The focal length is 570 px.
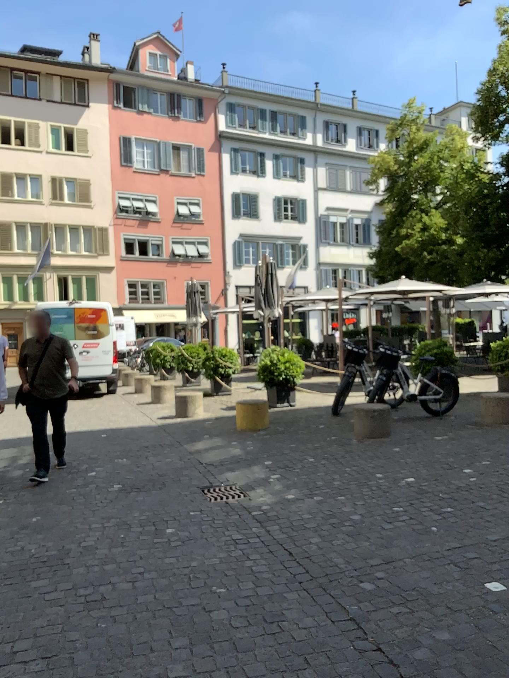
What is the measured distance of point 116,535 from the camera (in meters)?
4.08

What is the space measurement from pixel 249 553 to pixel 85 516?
155 centimetres

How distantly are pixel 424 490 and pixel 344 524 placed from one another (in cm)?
106

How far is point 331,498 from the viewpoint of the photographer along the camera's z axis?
15.9 ft

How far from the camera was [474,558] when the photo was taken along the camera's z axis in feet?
11.2

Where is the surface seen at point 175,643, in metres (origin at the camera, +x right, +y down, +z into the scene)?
(-0.37, 1.41, 2.62)

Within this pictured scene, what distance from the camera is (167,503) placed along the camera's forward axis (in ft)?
15.9

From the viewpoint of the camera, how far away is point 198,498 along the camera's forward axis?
498 cm

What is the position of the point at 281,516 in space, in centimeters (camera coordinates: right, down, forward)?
(20, 140, 443)

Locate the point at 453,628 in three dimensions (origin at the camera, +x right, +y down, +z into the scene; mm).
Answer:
(928, 1366, 2676)

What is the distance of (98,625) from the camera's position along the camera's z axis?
279 cm

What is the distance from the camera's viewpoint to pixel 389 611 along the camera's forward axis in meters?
2.86

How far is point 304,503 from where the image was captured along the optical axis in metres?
4.74

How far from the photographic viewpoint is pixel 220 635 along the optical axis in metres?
2.68
